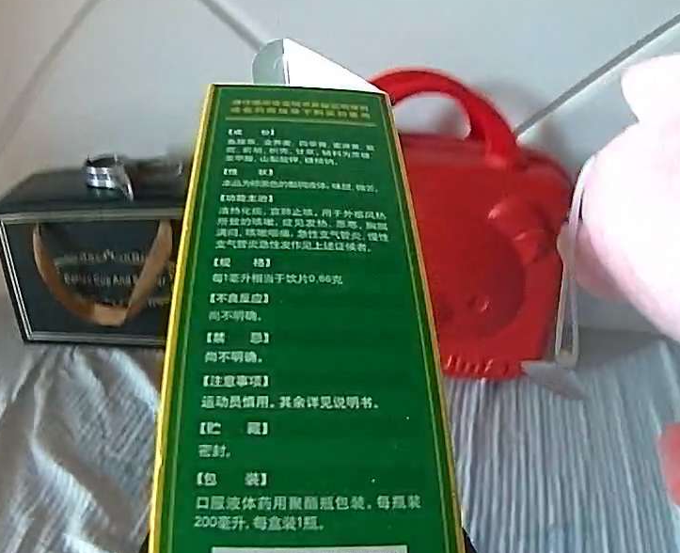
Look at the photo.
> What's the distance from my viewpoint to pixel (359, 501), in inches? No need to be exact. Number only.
4
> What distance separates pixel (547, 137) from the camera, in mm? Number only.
603
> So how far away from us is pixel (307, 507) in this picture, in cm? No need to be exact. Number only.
9
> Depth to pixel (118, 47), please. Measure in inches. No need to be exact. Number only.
22
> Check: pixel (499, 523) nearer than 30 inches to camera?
Yes
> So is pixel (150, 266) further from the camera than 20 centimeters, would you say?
Yes
